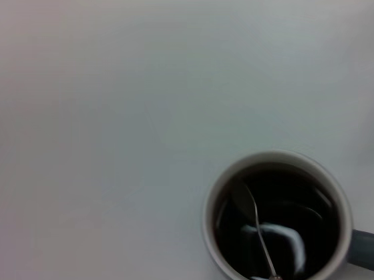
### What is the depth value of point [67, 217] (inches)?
13.8 in.

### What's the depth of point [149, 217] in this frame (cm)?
33.3 cm.

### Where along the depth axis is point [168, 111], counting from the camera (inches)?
14.1 in.

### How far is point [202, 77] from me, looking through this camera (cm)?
35.9 cm.

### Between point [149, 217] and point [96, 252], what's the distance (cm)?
5.1 cm.

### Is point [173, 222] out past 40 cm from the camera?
No.

